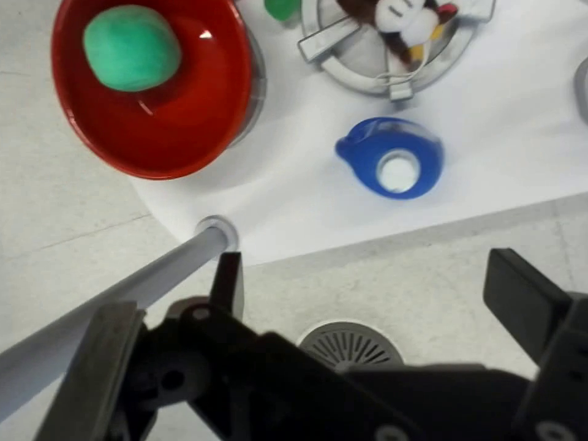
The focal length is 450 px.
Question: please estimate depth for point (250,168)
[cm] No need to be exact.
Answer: The depth is 41cm.

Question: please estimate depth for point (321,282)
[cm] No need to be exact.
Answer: The depth is 93cm.

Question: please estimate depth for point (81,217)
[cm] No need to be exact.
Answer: The depth is 102cm.

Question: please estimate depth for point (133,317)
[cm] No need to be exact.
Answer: The depth is 11cm.

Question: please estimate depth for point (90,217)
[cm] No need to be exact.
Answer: The depth is 101cm.

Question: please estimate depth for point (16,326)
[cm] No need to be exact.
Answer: The depth is 115cm.

